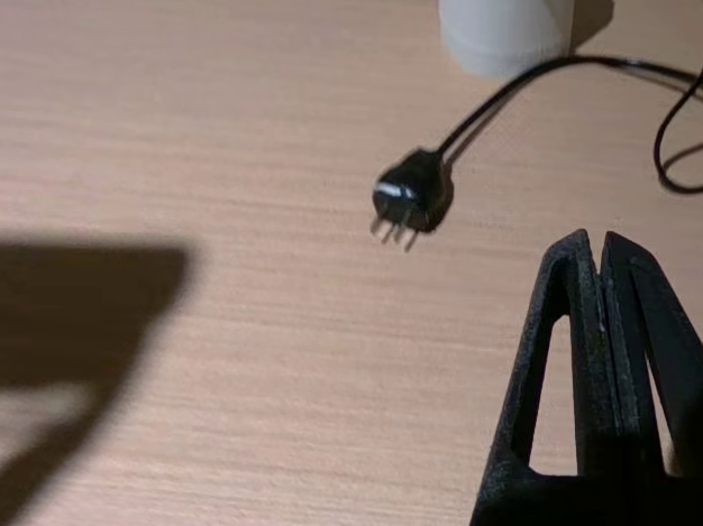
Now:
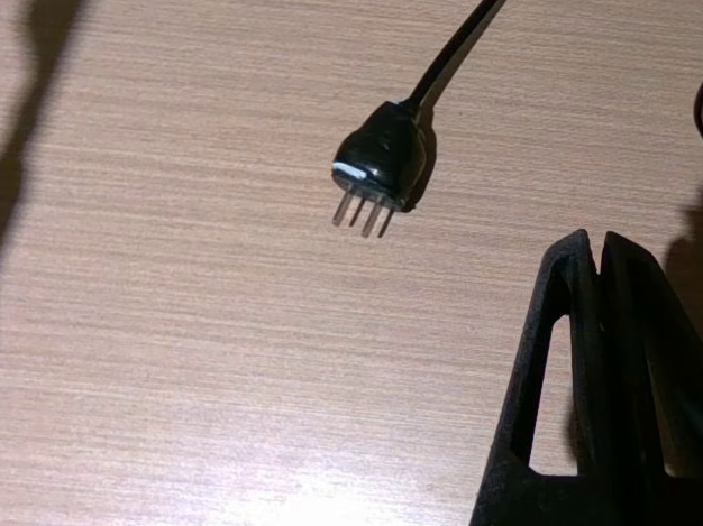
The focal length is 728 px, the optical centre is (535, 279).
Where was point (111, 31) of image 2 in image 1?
[207, 117]
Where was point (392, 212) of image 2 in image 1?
[417, 233]
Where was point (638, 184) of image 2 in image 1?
[614, 217]
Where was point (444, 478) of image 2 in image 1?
[452, 431]
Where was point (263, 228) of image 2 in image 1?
[311, 244]
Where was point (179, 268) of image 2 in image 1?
[239, 272]
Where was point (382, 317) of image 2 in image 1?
[405, 308]
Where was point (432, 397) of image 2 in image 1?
[445, 367]
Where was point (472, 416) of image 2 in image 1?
[479, 382]
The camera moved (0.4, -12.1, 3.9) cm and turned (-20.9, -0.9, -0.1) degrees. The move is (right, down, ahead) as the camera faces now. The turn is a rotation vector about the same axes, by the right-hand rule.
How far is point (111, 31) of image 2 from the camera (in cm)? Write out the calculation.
Same point in image 1: (207, 117)
Lens distortion: small
With the camera's turn undone = (207, 117) rotated by (20.9, 0.9, 0.1) degrees = (167, -200)
Disparity in y = -200 - 31 = -231 px
Pixels from centre = -200 - 279 = -479 px
Depth = (focal length * move down - pixels from centre * move ahead) / disparity = (728 * (-12.1) - (-479) * 3.9) / (-231) = (-8808.8 - (-1868.1)) / (-231) = -6940.7 / (-231) = 30.0 cm
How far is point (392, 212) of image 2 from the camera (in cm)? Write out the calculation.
Same point in image 1: (417, 233)
Lens distortion: small
With the camera's turn undone = (417, 233) rotated by (20.9, 0.9, 0.1) degrees = (418, -53)
Disparity in y = -53 - 212 = -265 px
Pixels from centre = -53 - 279 = -332 px
Depth = (focal length * move down - pixels from centre * move ahead) / disparity = (728 * (-12.1) - (-332) * 3.9) / (-265) = (-8808.8 - (-1294.8)) / (-265) = -7514 / (-265) = 28.4 cm
